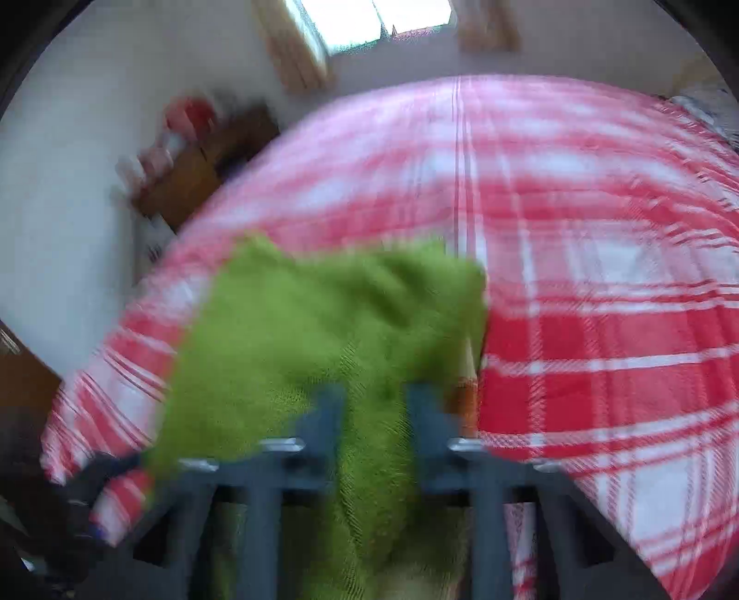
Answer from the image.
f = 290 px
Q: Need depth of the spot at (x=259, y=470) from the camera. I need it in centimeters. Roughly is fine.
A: about 7 centimeters
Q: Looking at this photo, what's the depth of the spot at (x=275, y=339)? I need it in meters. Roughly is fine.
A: about 0.16 meters
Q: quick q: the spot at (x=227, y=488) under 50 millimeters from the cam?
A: no
